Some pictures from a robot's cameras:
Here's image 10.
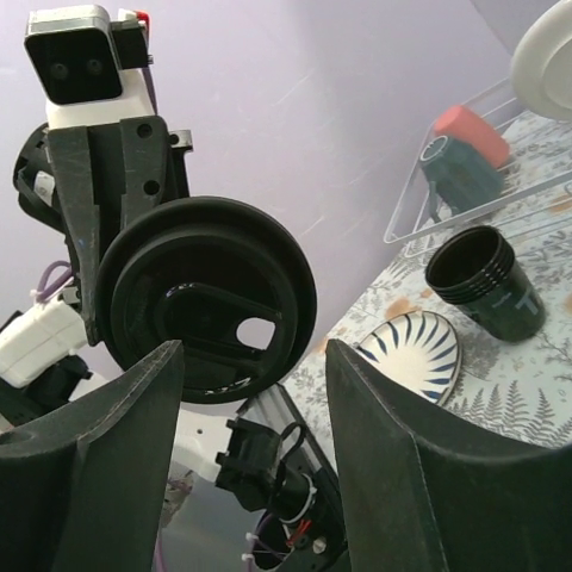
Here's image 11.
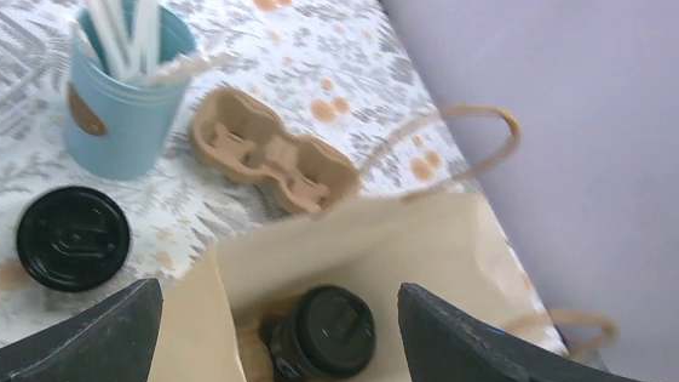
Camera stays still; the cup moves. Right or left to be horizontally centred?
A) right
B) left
A
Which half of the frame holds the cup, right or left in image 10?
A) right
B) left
A
